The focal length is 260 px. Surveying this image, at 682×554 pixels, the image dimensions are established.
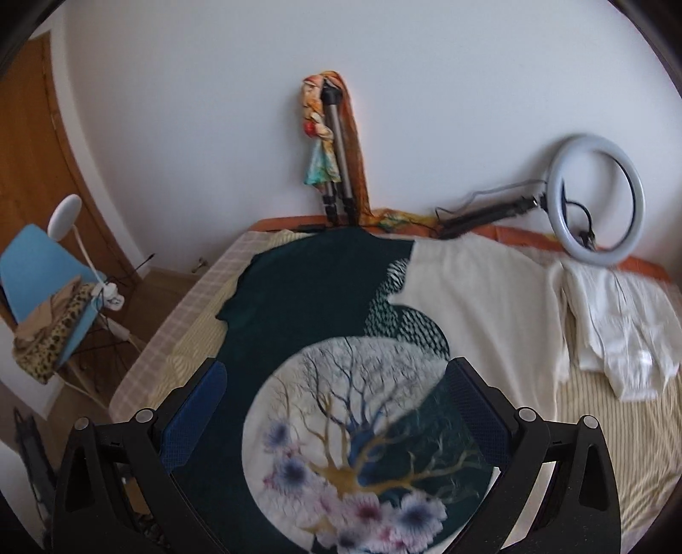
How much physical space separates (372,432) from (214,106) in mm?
744

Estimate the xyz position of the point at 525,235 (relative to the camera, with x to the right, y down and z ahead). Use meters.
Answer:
(0.383, -0.094, 0.418)

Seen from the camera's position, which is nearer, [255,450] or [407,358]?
[255,450]

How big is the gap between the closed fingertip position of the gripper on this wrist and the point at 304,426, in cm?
17.6

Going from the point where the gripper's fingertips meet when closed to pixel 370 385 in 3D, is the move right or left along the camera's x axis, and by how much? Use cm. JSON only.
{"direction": "right", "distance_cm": 3.8}

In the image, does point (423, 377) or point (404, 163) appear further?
point (404, 163)

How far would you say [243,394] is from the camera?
11.66 inches

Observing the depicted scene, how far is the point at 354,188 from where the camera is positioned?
0.495 meters

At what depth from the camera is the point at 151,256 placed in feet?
4.107

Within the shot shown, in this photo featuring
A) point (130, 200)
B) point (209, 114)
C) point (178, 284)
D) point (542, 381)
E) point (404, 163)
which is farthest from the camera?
point (178, 284)

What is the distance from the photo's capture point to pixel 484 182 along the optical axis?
41.4cm

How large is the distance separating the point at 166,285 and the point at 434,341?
142.7 cm

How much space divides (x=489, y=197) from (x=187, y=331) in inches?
24.55

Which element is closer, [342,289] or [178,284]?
[342,289]

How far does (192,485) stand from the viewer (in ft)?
0.665

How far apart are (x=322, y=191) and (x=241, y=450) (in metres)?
0.480

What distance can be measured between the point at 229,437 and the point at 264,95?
0.628 m

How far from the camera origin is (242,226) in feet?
2.551

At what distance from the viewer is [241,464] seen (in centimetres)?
22.5

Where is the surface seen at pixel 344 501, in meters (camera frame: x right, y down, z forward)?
(0.008, 0.208, 0.183)

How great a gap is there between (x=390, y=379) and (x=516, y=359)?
0.522 ft

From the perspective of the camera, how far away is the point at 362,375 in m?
0.288

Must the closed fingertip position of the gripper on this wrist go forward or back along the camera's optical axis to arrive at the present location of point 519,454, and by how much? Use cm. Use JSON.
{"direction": "back", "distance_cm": 8.5}

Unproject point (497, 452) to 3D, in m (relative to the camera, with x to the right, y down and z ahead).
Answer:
(0.050, 0.053, 0.056)

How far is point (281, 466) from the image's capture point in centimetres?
22.0

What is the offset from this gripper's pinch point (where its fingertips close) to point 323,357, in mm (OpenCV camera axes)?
(-16, 58, 188)

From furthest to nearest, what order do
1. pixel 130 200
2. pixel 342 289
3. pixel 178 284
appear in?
pixel 178 284 → pixel 130 200 → pixel 342 289
